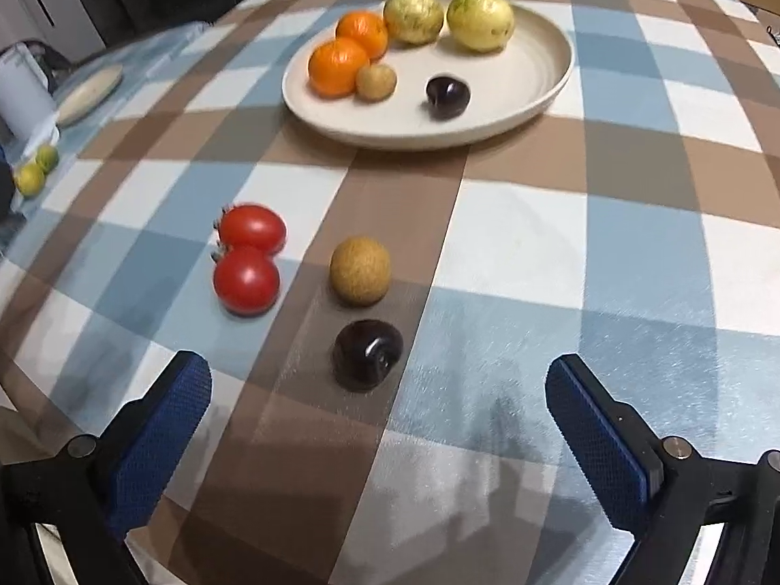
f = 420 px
Q1. I'd like to know the width of the red tomato near <246, 276>. Answer in centimetres.
A1. 3.1

Q2. Between the cream plate near <102, 82> and the dark purple fruit near <366, 350>, which is at greater depth?
A2. cream plate

Q3. depth of the red tomato near <246, 276>
Answer in centimetres.
A3. 17.6

